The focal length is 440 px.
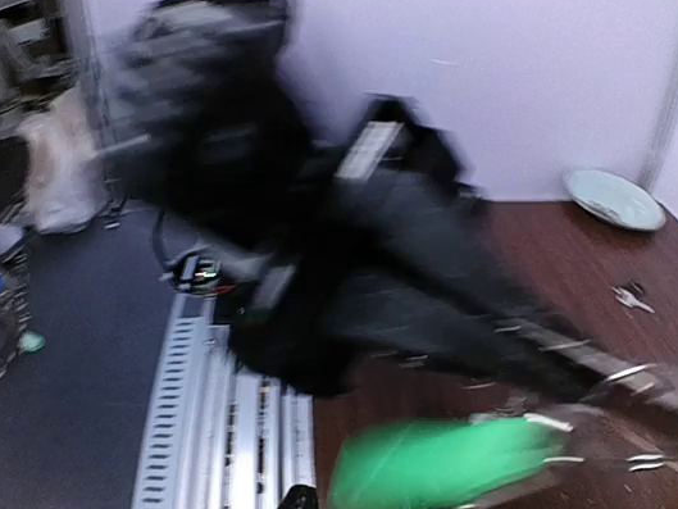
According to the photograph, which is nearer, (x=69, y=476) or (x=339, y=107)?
(x=69, y=476)

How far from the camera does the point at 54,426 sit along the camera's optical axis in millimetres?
357

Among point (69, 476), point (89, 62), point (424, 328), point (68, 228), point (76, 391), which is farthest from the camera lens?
point (68, 228)

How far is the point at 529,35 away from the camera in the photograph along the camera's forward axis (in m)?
0.583

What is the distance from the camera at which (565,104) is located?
0.658 metres

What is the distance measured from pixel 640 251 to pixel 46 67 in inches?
54.36

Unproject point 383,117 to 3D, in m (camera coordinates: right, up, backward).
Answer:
(0.014, 0.044, -0.134)

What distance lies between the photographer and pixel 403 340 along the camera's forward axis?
10.5 centimetres

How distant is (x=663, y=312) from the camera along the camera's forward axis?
47.2 cm

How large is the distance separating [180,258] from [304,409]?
0.289 m

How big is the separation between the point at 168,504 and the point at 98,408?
13.5 centimetres

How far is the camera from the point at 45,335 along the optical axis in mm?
452

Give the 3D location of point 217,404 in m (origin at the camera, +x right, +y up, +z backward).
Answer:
(-0.118, -0.144, -0.393)

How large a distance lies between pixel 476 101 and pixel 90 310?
0.643 m

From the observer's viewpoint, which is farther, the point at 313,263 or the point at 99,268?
the point at 99,268

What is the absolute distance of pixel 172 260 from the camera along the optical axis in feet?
1.849

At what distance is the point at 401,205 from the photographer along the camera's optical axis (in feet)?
0.367

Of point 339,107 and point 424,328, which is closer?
point 424,328

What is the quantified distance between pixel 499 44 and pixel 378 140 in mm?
594

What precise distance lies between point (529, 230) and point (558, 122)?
0.753 ft

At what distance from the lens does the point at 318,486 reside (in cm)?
33.1

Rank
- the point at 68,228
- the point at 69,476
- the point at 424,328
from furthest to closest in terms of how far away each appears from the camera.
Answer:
the point at 68,228
the point at 69,476
the point at 424,328

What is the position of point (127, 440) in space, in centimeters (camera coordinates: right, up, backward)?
(-20.2, -17.4, -35.4)
